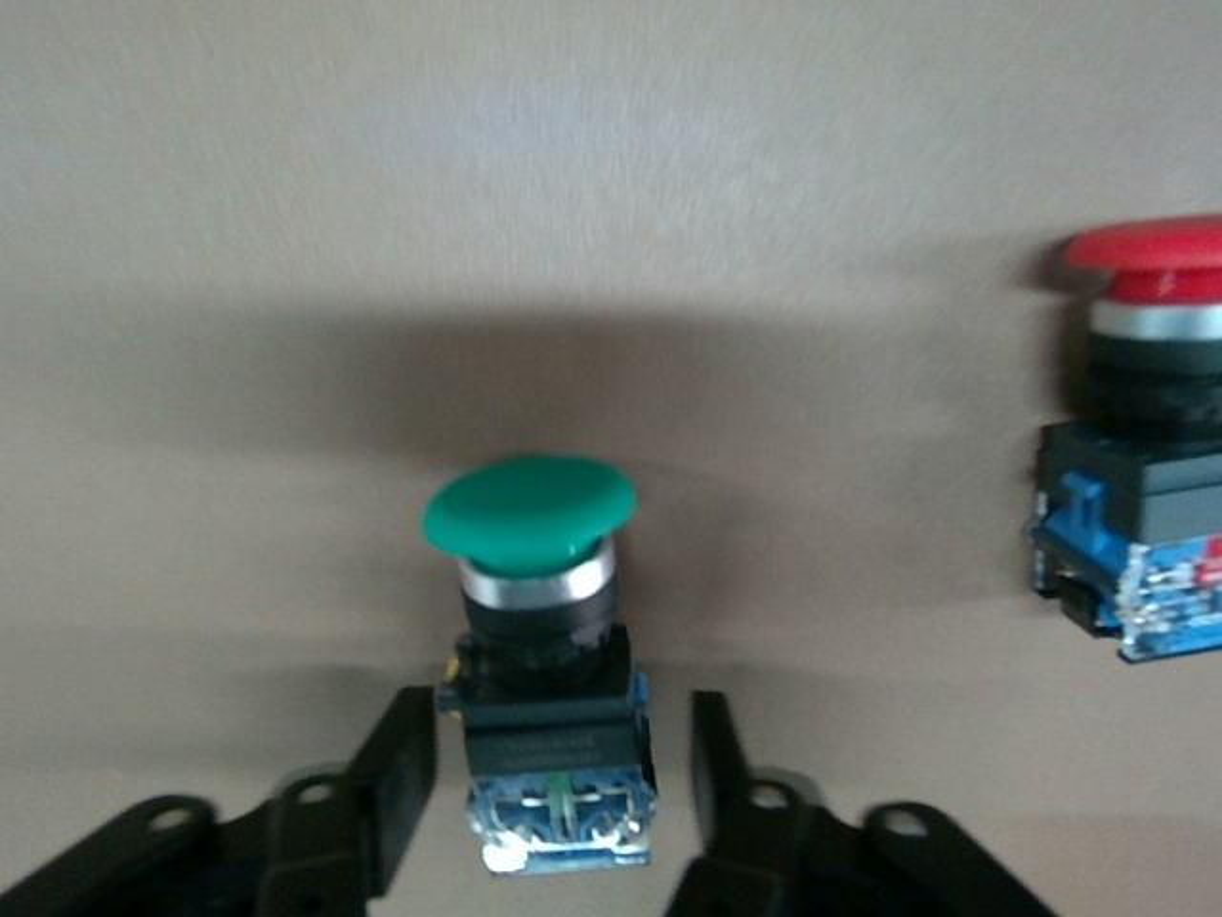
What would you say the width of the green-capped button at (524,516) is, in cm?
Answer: 3.7
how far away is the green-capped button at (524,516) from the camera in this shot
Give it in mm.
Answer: 130
